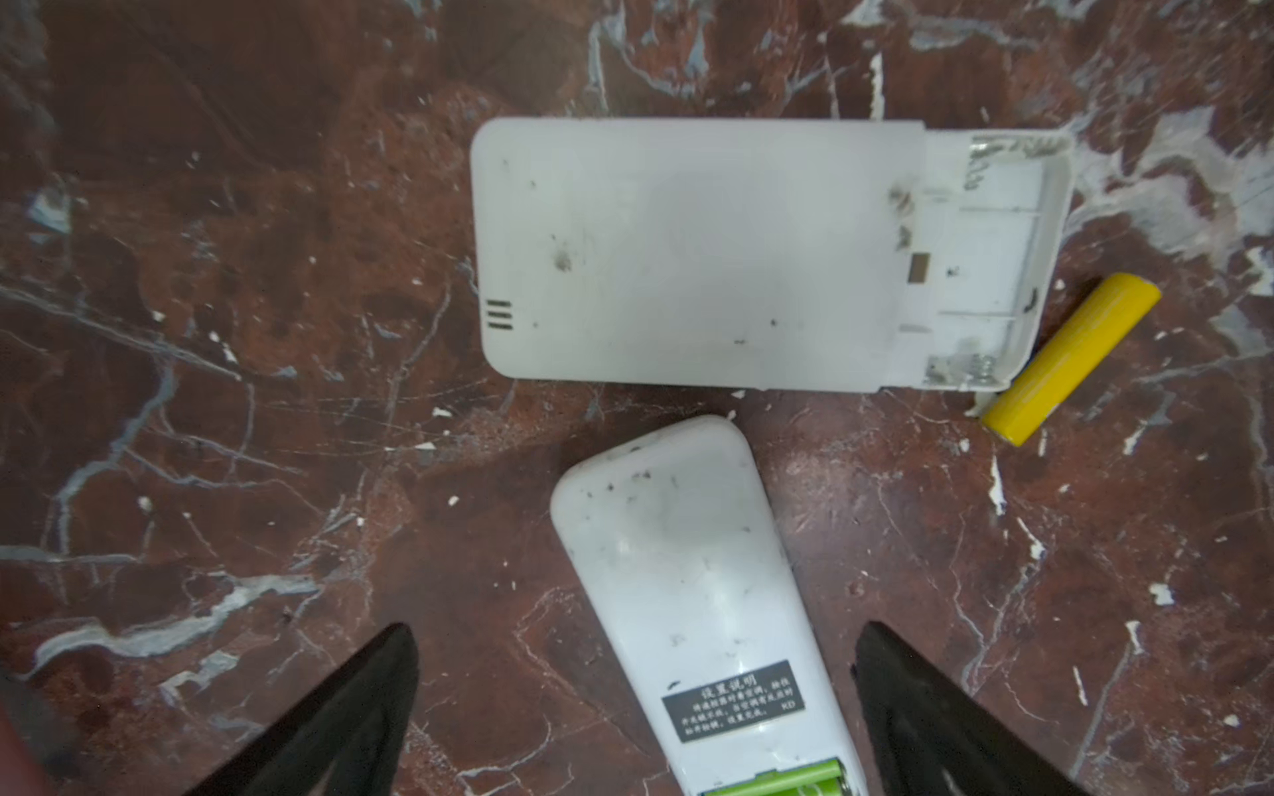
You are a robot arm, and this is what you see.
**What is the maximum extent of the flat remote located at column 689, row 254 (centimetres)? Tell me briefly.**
I'd guess 13.0 cm.

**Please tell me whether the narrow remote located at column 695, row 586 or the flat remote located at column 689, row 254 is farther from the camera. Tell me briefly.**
The narrow remote, by depth.

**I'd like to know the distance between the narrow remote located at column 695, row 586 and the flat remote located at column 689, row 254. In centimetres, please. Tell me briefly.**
The distance is about 7.8 cm.

